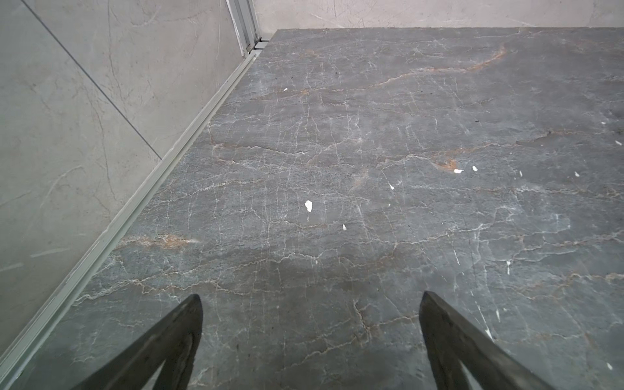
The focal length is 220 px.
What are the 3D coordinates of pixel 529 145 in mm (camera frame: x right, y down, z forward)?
(193, -32, 193)

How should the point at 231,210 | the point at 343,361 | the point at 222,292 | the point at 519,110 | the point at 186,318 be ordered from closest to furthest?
the point at 186,318 → the point at 343,361 → the point at 222,292 → the point at 231,210 → the point at 519,110

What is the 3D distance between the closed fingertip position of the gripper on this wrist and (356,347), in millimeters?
56

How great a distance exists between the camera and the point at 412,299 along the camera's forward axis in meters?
0.137

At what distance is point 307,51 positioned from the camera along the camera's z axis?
0.338 metres

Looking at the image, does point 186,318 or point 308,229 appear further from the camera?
point 308,229

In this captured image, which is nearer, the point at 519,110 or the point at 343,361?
the point at 343,361

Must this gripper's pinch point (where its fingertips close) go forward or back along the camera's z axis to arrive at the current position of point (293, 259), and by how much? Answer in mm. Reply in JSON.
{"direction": "forward", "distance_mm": 65}

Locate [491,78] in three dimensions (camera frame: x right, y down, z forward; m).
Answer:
(0.208, -0.115, 0.253)

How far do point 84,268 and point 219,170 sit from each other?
0.169 metres

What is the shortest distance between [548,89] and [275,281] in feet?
1.079

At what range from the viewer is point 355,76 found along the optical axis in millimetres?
285

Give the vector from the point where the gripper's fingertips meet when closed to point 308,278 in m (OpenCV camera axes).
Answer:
(-0.001, 0.009, 0.056)

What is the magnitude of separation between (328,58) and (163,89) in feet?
0.757

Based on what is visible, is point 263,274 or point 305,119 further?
point 305,119

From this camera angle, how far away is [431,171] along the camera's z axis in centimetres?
18.9

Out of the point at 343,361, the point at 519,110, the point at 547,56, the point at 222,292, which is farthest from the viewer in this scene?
the point at 547,56

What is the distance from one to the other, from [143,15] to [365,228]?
1.095 ft

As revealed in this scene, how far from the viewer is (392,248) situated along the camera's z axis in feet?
0.511

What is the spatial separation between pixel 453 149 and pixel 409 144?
0.038m

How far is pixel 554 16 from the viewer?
308mm

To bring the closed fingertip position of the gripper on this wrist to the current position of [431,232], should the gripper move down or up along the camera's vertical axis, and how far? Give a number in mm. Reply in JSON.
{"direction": "up", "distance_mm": 19}

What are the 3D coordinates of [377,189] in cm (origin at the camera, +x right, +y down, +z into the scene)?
(5.6, 0.4, 18.4)

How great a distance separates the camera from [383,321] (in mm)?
132

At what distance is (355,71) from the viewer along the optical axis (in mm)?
291

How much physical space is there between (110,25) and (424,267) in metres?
0.360

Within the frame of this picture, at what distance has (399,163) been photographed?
7.77 inches
